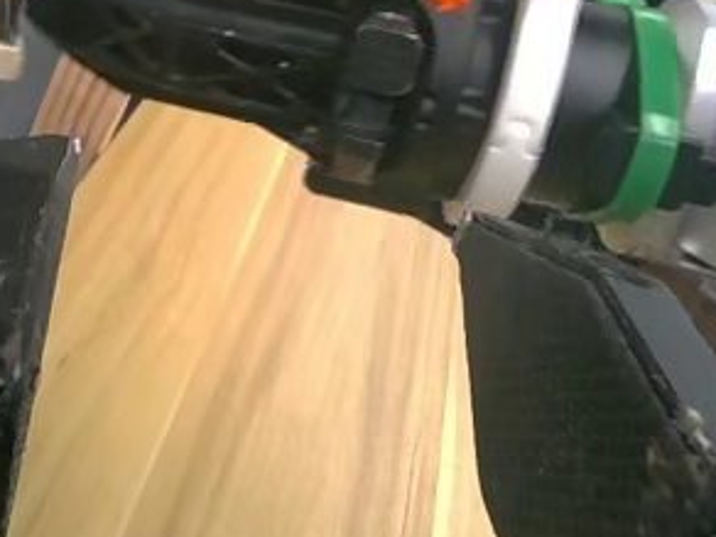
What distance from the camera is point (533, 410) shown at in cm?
8.8

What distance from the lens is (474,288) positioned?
0.105 metres

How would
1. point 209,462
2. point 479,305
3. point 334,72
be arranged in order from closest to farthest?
point 479,305 → point 334,72 → point 209,462

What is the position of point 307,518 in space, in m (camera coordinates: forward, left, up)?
(0.466, 0.025, -0.116)

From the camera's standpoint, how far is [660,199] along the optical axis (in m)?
0.211

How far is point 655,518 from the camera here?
0.071m

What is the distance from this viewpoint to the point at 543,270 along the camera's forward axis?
0.298 feet

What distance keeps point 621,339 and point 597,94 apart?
0.134 metres

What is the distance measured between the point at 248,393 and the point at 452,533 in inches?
4.74

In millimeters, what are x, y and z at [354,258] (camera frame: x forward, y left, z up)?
(624, 5, 7)

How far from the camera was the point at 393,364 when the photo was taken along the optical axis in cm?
57.1

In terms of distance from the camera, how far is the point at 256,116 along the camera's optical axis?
0.200 meters

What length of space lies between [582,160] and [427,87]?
0.131ft

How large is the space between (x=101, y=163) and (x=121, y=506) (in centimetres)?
26.2

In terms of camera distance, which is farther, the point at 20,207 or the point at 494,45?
the point at 494,45

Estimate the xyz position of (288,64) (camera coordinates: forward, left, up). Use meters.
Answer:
(0.189, 0.014, 0.040)

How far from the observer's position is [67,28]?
0.190 m

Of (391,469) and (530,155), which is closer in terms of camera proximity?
(530,155)

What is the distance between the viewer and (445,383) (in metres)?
0.575

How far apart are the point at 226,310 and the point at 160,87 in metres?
0.364

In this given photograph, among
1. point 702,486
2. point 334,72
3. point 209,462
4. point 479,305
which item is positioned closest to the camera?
point 702,486

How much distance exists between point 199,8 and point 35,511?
0.289 m

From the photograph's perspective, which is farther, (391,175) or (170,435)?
(170,435)
